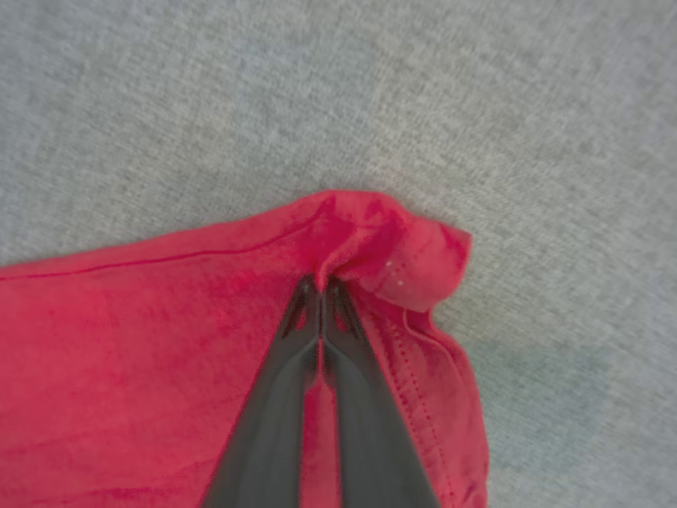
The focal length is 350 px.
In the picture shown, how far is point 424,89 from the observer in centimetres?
7.7

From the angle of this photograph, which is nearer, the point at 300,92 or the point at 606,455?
the point at 300,92

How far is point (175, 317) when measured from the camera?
0.287 feet

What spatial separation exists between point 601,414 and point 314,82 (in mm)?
114

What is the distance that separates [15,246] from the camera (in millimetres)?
75

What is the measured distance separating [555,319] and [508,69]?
5.9 cm

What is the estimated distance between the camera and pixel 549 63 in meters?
0.076

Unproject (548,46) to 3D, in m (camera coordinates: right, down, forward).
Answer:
(0.044, -0.044, 0.075)

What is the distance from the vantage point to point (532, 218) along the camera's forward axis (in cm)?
7.9

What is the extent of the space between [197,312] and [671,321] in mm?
119

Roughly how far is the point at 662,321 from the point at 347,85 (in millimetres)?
96

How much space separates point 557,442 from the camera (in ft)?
0.327

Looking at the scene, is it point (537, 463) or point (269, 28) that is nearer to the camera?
point (269, 28)

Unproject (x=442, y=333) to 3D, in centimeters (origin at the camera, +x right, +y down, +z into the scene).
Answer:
(2.6, 2.0, 9.0)

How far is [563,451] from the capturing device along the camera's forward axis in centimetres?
10.1

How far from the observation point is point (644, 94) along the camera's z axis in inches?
2.87

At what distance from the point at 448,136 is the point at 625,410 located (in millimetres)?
89

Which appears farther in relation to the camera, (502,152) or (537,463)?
(537,463)

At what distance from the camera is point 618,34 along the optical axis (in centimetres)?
7.0

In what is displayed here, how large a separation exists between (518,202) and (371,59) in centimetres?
4.5

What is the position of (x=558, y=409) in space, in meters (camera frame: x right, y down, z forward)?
(0.058, 0.041, 0.096)
